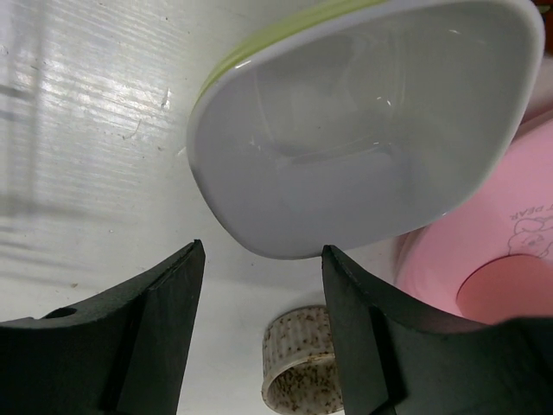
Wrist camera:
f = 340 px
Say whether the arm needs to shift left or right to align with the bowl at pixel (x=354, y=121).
right
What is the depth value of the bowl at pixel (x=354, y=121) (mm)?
155
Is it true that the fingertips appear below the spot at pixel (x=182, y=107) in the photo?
yes
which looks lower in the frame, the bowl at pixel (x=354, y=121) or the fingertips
the fingertips
